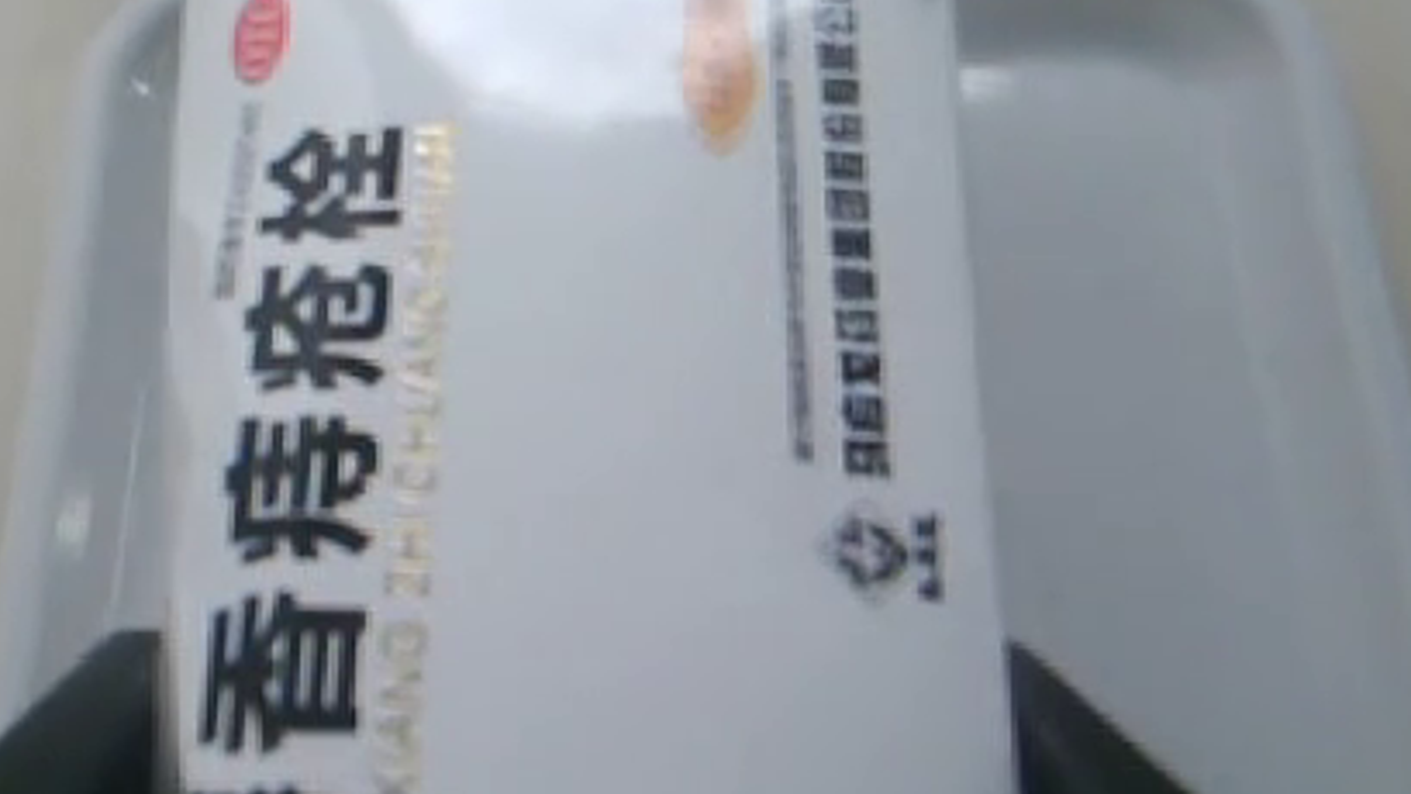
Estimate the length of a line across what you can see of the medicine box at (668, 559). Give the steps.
Physical size ≈ 4.8 cm
Opposite edges: (174, 559), (991, 559)
Apparent size = 991 − 174 = 817 px
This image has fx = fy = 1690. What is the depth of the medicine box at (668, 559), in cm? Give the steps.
Distance = focal length × physical size ÷ apparent size = 1690 × 4.8 ÷ 817 = 9.9 cm
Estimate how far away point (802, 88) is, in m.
0.11
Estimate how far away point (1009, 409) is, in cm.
24.3
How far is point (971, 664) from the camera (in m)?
0.10
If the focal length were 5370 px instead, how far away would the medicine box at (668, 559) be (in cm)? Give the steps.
Distance = focal length × physical size ÷ apparent size = 5370 × 4.8 ÷ 817 = 31.5 cm
